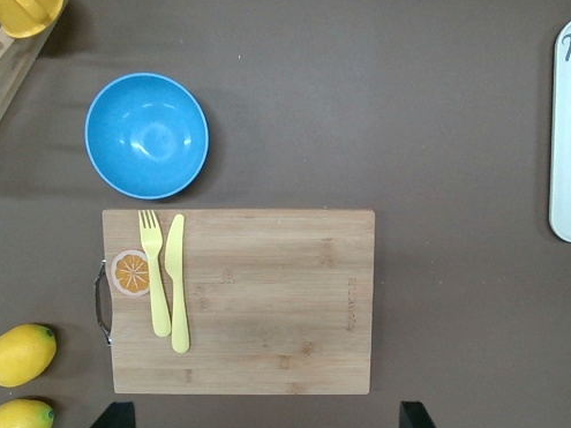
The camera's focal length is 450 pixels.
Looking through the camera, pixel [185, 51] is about 53.4 cm away.
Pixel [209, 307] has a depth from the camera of 55.1 cm.
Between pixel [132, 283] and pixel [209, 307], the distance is 9.8 cm.
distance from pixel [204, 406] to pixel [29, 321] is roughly 24.9 cm
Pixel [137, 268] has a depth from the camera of 54.3 cm.
